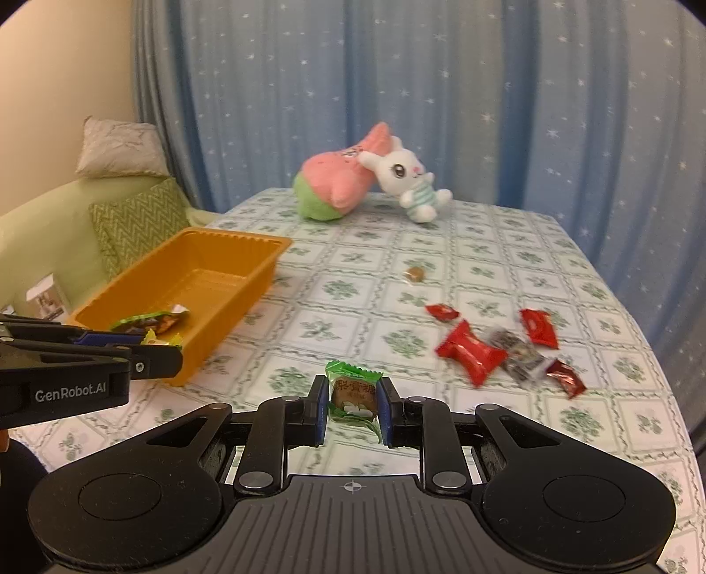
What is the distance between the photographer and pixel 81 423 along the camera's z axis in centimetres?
26.3

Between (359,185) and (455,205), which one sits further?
(455,205)

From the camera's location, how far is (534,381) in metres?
0.311

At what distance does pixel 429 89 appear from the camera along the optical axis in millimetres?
751

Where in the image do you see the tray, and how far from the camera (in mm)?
(269, 261), 409 mm

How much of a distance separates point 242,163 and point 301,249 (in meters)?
0.888

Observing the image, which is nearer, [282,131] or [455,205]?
[455,205]

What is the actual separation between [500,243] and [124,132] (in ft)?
5.130

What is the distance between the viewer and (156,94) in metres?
1.122

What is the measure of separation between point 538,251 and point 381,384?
570mm

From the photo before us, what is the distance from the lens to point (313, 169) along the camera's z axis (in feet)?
2.007

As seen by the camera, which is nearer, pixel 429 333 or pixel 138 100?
pixel 429 333

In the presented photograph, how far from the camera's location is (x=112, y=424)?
27.1cm

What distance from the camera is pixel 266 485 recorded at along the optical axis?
5.5 cm

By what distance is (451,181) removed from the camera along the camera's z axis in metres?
0.831

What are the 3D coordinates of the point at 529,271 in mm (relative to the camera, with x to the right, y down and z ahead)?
(300, -57, 497)

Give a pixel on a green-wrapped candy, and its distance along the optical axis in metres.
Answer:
(354,394), 0.136 metres

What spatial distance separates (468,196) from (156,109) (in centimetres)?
144.6

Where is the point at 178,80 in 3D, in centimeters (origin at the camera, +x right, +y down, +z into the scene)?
(-77.0, -100.5, 106.5)
